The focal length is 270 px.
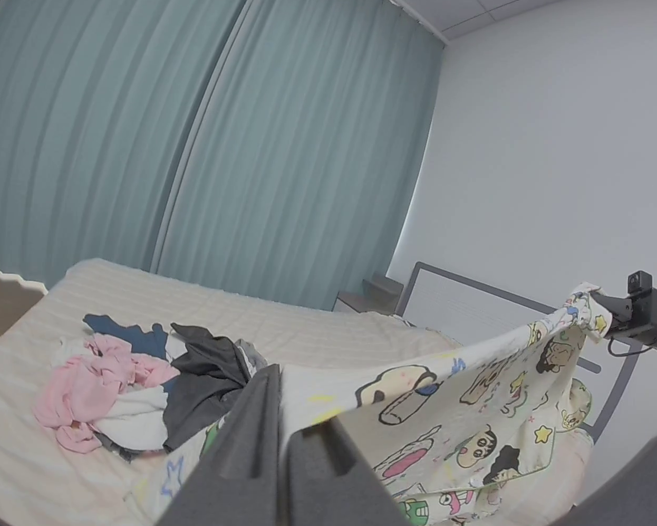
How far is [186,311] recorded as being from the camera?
0.96 meters

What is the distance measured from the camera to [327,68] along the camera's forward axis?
1.59 metres

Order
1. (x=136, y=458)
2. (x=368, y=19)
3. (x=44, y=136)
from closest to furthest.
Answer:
(x=136, y=458) < (x=44, y=136) < (x=368, y=19)

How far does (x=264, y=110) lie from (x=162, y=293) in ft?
3.96

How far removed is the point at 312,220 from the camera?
1.83 meters

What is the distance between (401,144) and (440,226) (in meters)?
0.71

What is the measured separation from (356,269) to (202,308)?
1321mm

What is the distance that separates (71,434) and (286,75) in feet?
6.25

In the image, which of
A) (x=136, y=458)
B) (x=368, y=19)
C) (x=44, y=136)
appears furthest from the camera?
(x=368, y=19)

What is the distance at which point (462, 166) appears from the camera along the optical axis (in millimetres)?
1844

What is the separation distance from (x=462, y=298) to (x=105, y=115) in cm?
235.7

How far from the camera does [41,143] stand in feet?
2.90

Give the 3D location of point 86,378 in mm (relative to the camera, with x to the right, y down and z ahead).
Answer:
(-415, 223, 354)

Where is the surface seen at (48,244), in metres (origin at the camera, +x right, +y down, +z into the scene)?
(-1.574, -0.054, 1.056)

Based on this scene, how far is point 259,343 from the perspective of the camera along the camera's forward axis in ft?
3.14

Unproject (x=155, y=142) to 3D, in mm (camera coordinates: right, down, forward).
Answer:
(-940, -654, 1216)

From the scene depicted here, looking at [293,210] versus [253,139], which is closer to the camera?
[253,139]

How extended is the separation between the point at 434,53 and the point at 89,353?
3021 millimetres

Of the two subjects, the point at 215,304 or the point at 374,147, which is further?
the point at 374,147

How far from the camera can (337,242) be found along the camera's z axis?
197.9cm

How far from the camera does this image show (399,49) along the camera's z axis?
6.009 feet

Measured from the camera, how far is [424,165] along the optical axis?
2157mm

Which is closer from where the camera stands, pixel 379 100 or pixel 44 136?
pixel 44 136
